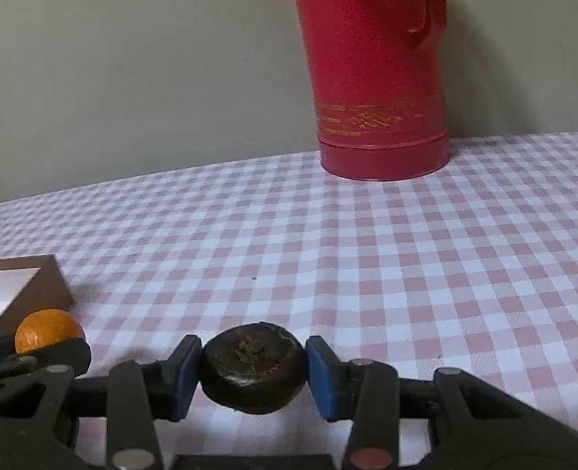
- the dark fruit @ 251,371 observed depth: 11.9 centimeters
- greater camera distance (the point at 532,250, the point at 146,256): The point at 146,256
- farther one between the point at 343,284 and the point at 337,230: The point at 337,230
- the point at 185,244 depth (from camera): 34.8 centimeters
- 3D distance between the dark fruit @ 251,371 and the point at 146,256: 25.0 centimeters
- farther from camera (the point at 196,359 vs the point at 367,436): The point at 196,359
